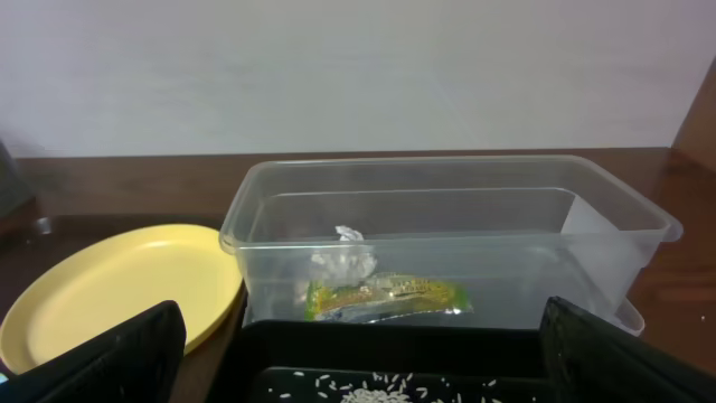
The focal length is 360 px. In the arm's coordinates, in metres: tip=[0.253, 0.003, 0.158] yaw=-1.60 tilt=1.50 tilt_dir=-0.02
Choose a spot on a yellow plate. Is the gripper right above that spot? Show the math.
Yellow plate: pixel (160, 263)
Going straight down, the gripper lands: below the image
Error right in the image ≈ -0.206 m
Error up in the image ≈ 0.223 m
Image right, in the arm's axes = (cos(yaw), sin(yaw)) = (cos(-1.60), sin(-1.60)) = (-0.029, -1.000)
Image up, in the arm's axes = (-sin(yaw), cos(yaw)) = (1.000, -0.029)
Move = error right × image right + error up × image up = -0.206 × (-0.029, -1.000) + 0.223 × (1.000, -0.029) = (0.229, 0.200) m
Goal = tip + move = (0.253, 0.003) + (0.229, 0.200) = (0.482, 0.203) m
Length of the move = √(0.229² + 0.200²) = 0.304 m
Lined up (within 0.02 m)? 0.304 ≥ 0.02, so no
